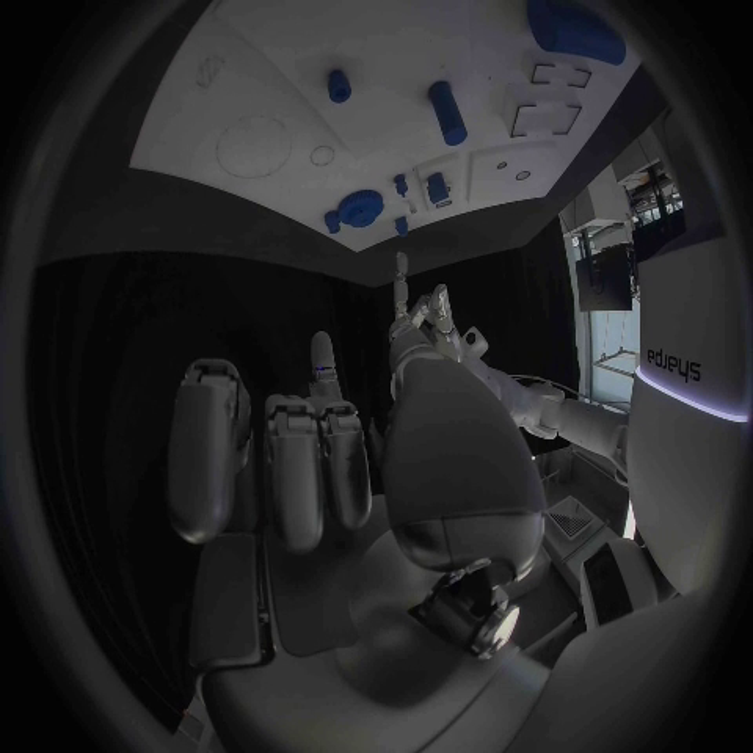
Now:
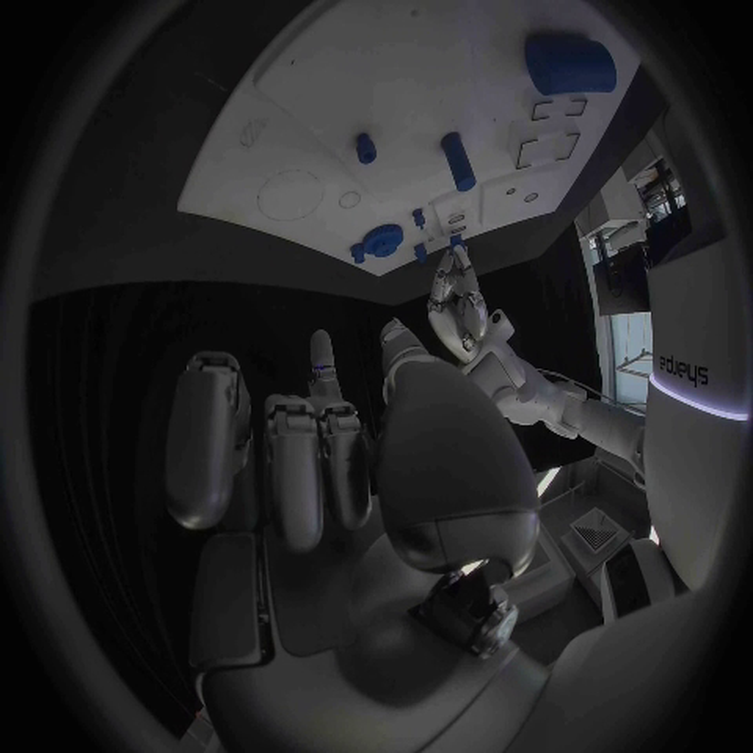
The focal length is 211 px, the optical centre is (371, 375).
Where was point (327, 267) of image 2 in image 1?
[298, 238]
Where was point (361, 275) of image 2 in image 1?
[336, 248]
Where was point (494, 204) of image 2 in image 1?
[483, 179]
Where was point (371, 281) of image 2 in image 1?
[347, 257]
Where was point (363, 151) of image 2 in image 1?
[335, 86]
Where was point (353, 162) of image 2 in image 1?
[325, 105]
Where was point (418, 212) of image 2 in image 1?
[400, 178]
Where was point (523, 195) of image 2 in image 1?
[514, 171]
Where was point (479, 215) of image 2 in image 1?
[466, 190]
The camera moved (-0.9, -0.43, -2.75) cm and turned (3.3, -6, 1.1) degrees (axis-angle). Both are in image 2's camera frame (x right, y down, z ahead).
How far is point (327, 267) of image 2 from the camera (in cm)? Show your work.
Match in image 1: (298, 238)
Lens distortion: too large to triangulate
Estimated depth ~ 34.1 cm
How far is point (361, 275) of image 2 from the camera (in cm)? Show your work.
Match in image 1: (336, 248)
Lens distortion: too large to triangulate
Estimated depth ~ 42.4 cm
